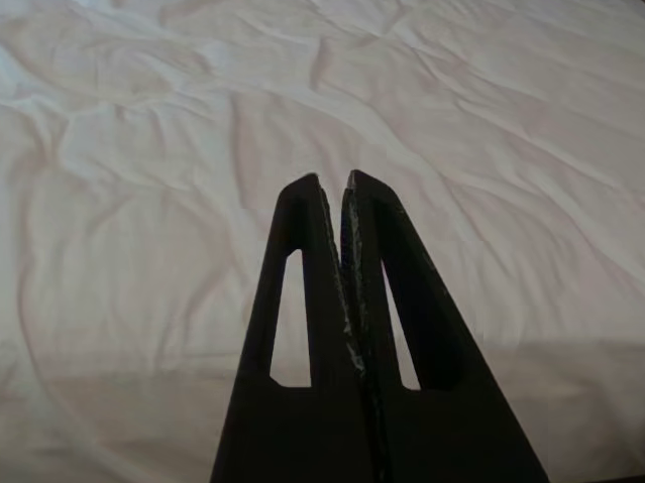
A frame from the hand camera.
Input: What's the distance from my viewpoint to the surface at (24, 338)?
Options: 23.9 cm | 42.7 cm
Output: 42.7 cm
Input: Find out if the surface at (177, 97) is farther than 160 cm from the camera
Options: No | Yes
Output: No
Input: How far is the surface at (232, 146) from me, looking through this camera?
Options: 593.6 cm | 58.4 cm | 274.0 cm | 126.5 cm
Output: 58.4 cm
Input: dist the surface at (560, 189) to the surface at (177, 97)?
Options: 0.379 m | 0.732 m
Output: 0.379 m
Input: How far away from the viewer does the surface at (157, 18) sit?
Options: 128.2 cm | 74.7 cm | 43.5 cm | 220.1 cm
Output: 74.7 cm
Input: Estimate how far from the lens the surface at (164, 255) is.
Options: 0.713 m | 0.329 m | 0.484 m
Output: 0.484 m
